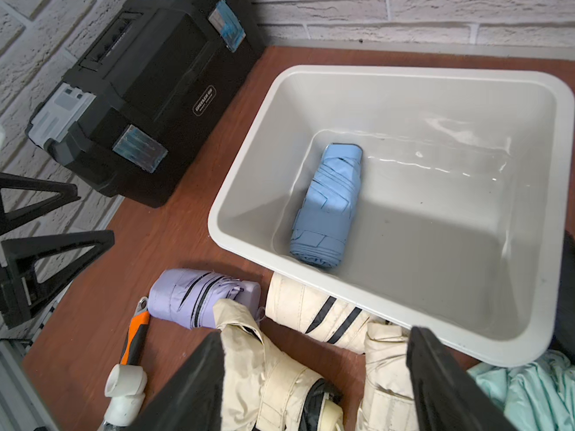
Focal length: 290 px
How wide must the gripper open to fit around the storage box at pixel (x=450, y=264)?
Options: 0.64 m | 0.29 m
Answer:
0.29 m
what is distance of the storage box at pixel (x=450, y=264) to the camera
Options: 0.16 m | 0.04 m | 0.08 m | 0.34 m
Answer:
0.34 m
